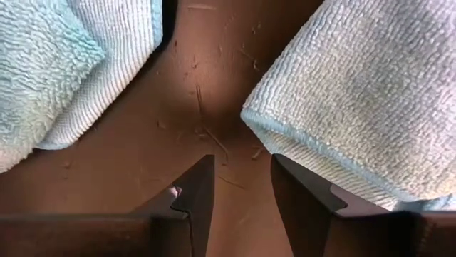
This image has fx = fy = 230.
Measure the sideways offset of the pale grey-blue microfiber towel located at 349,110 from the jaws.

right: 1.8 inches

